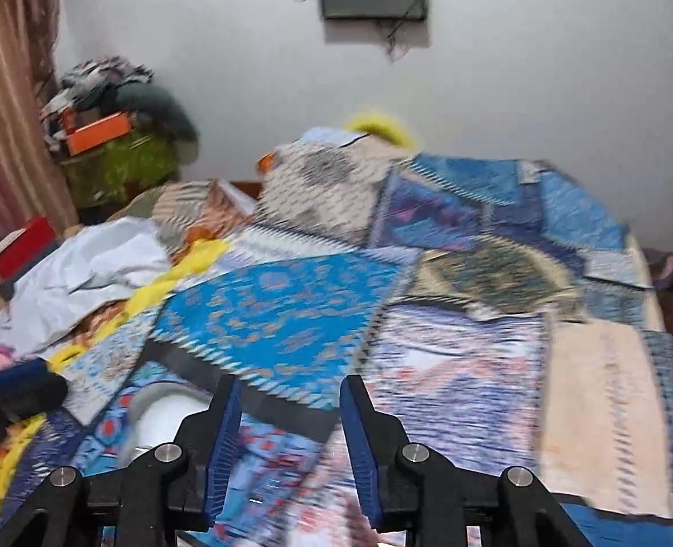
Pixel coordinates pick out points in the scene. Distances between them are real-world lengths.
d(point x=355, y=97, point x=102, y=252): 1.106 m
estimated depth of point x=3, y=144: 1.020 m
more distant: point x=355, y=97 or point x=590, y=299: Point x=355, y=97
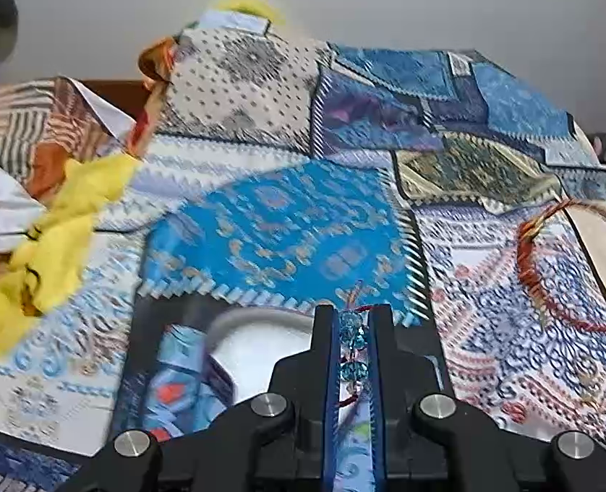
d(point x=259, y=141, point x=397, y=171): 0.192 m
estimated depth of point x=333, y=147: 0.631 m
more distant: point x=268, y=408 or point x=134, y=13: Point x=134, y=13
